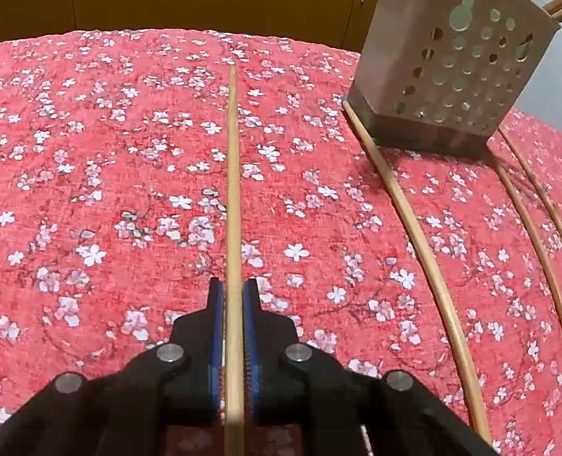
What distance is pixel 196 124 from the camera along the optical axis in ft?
0.624

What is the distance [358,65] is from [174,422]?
0.764ft

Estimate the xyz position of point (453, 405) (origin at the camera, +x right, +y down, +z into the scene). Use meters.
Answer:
(0.081, 0.080, 0.119)

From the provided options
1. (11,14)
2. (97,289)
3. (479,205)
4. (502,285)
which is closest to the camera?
(97,289)

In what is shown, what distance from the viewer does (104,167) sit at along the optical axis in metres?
0.154

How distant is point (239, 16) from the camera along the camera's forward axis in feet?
3.568

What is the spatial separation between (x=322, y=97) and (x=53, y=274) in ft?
0.713

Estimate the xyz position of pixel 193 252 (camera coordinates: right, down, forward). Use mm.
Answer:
(-38, 11, 138)

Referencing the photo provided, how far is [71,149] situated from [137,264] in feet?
0.294

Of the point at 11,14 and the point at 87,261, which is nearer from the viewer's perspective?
the point at 87,261

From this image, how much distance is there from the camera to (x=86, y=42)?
235 millimetres

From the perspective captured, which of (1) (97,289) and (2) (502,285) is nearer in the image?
(1) (97,289)

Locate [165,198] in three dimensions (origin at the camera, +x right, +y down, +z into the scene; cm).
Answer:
(-5.5, -1.4, 15.1)

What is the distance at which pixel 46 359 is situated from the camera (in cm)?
9.3

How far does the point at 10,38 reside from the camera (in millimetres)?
852

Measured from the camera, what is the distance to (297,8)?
1098 millimetres

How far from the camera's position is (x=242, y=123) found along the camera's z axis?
0.200 metres

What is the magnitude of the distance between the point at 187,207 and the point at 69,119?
110mm

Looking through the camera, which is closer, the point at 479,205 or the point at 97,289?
the point at 97,289

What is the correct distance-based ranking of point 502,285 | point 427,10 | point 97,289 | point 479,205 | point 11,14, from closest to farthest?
point 97,289 < point 427,10 < point 502,285 < point 479,205 < point 11,14

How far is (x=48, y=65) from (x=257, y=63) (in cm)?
18.6

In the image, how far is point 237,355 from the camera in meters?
0.102

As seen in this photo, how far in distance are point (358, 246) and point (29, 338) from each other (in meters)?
0.154
